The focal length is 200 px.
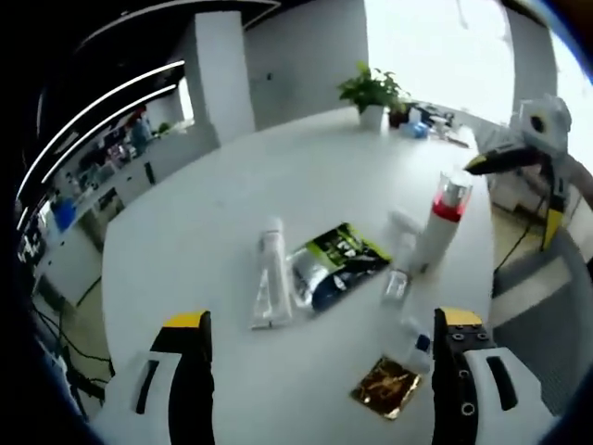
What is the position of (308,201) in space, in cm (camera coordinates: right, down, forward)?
(-1.6, -5.8, 43.1)

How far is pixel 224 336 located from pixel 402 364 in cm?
23.0

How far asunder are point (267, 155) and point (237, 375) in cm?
69.8

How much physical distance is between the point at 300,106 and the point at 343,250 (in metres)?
2.811

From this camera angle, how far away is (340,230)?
1.150 feet

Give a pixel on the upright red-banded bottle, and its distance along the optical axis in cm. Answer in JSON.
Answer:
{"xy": [443, 215], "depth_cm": 18.3}

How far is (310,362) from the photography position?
19.2 cm

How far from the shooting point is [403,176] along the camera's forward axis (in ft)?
1.607

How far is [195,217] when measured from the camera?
1.426ft

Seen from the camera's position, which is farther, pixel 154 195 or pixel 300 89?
pixel 300 89

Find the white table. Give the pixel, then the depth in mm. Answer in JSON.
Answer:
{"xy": [306, 175], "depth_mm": 526}

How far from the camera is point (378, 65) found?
5.237 feet

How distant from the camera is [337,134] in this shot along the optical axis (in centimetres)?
82.1

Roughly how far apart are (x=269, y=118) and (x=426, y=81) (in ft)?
7.831

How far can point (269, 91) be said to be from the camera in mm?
2427

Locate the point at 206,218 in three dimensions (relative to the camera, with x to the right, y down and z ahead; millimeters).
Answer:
(-266, -24, 427)

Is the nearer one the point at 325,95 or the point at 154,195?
the point at 154,195

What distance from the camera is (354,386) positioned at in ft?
0.538

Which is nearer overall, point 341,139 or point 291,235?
point 291,235
